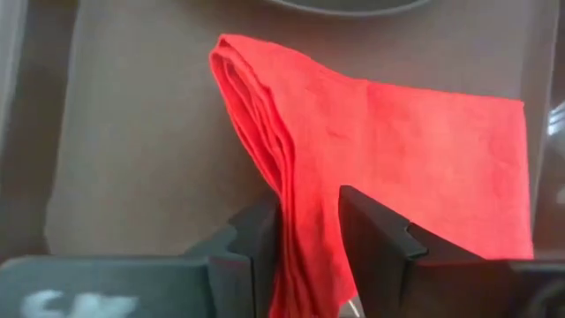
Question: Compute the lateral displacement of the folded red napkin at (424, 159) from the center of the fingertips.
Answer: right: 0.07 m

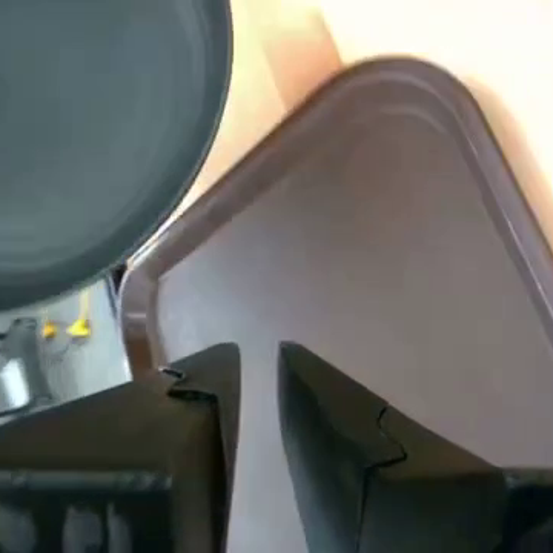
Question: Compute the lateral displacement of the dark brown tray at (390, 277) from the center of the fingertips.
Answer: right: 0.09 m

